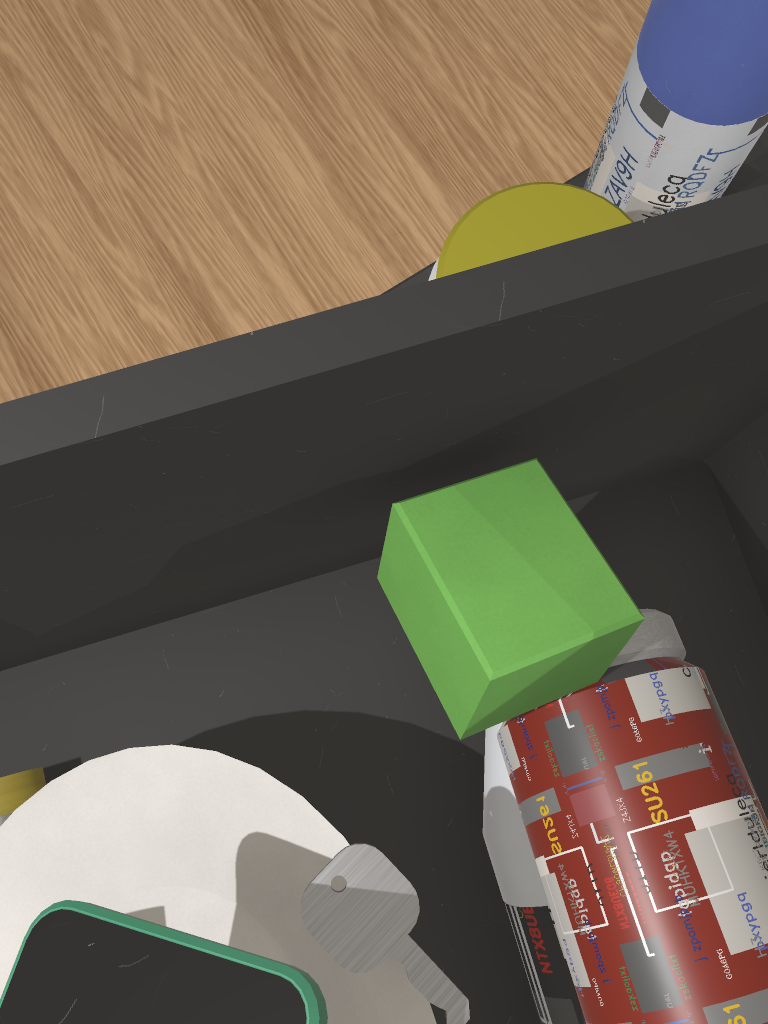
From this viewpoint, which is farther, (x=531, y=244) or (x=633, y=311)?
(x=531, y=244)

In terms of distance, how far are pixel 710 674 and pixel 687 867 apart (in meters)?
0.147

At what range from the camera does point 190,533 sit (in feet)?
0.772

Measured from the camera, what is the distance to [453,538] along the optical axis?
8.59 inches

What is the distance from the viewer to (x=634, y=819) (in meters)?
0.227

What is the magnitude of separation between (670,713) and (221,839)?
0.137 metres

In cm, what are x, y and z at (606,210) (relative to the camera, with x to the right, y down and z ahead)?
(6.9, -9.3, 27.3)

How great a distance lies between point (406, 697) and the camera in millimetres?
355

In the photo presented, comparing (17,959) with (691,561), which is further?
(691,561)

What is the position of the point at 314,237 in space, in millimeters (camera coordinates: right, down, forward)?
(-102, -405, 1302)

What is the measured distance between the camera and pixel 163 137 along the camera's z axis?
1.340 meters

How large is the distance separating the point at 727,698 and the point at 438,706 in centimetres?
11.5

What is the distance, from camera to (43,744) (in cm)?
35.3

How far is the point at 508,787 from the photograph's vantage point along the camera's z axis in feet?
0.990

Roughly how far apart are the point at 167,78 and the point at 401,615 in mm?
1360

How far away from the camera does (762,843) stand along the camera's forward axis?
0.755ft

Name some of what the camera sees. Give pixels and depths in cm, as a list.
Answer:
- block [503, 595]: 21.1 cm
- jar [647, 840]: 22.5 cm

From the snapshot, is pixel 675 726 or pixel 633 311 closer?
pixel 633 311
